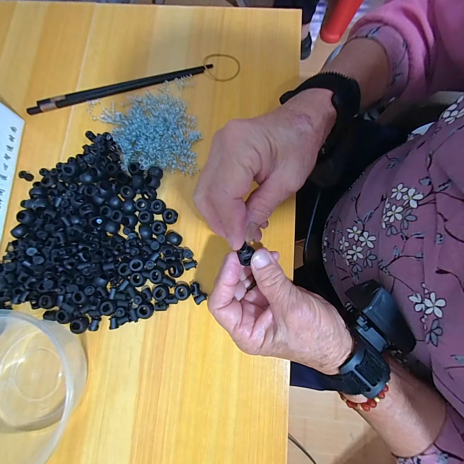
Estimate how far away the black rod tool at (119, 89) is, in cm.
31.6
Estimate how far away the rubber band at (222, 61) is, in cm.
32.2
